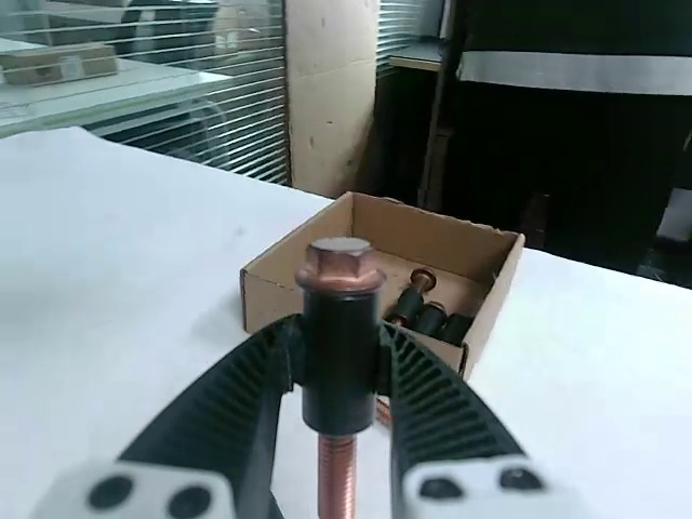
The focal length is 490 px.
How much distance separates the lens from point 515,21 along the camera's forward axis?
2.468ft

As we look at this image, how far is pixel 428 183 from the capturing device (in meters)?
1.232

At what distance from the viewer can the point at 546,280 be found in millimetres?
415

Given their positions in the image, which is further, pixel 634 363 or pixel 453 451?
pixel 634 363

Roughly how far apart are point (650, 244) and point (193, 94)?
0.917 m

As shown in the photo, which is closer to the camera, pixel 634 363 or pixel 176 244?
pixel 634 363

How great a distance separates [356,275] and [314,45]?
3.928ft

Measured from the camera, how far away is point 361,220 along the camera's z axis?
1.443 feet

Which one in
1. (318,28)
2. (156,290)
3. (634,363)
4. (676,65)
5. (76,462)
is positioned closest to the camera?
(76,462)

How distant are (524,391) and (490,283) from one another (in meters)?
0.116

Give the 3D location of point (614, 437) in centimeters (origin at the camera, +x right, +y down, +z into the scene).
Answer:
(14.7, 10.1, 27.8)

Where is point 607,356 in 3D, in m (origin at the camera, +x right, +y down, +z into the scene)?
(0.173, 0.067, 0.337)

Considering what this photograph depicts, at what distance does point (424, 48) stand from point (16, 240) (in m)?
1.640

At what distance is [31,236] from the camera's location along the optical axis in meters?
0.430

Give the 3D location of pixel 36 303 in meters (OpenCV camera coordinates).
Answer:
(-0.230, 0.031, 0.351)

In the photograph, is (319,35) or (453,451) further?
(319,35)

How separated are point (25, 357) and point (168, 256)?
136 mm

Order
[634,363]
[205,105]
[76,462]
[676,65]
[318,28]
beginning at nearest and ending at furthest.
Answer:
1. [76,462]
2. [634,363]
3. [676,65]
4. [205,105]
5. [318,28]

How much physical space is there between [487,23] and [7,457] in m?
0.843

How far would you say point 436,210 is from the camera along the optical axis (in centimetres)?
122.9

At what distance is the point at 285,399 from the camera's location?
0.946 feet

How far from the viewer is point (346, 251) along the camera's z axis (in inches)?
4.77

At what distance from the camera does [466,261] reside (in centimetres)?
40.6
